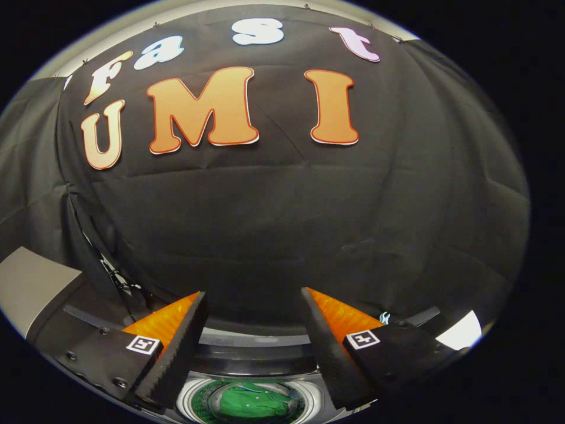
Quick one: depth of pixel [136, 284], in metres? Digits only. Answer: 0.935
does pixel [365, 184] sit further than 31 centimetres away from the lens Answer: yes
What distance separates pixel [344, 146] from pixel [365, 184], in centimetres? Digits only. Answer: 16.1
